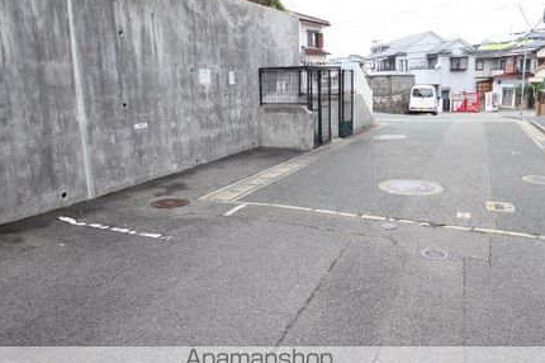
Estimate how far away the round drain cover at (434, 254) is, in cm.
530.5
